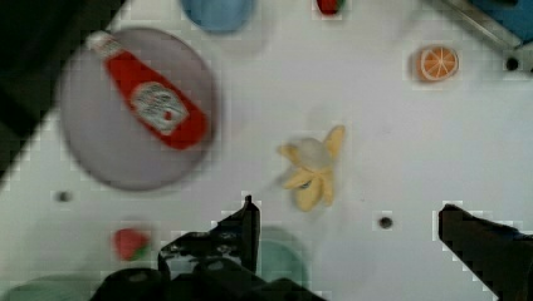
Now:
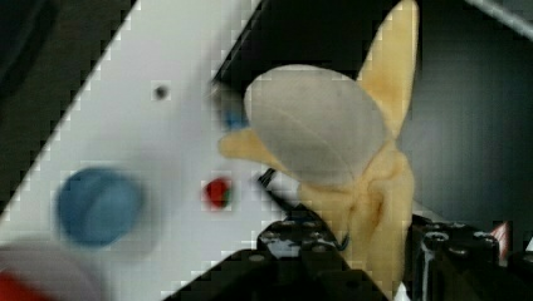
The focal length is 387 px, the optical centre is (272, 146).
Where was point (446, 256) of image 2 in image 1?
on the gripper
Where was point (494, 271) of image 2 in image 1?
on the gripper
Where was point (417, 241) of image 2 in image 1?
on the gripper
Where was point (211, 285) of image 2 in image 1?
on the gripper
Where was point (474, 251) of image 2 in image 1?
on the gripper
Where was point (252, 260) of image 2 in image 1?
on the gripper
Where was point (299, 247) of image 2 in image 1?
on the gripper
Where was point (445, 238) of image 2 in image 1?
on the gripper
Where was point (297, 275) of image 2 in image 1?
on the gripper
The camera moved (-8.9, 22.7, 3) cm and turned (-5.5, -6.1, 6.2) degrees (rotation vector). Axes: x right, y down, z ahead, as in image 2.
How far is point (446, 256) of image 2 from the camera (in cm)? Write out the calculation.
Match in image 1: it moves with the camera, so can't triangulate
Depth by eye ≈ 11.6 cm
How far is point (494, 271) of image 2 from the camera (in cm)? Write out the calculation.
Match in image 1: it moves with the camera, so can't triangulate
Depth by eye ≈ 9.9 cm
